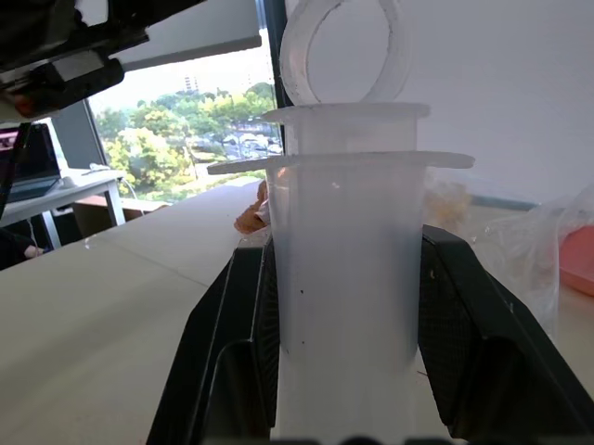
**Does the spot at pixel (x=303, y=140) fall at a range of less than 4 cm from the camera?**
Nope.

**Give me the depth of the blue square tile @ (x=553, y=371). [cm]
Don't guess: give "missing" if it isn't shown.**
missing

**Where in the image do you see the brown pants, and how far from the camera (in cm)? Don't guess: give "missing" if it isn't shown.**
missing

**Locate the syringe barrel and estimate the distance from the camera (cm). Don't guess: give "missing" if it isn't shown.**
(x=344, y=260), 7.7 cm

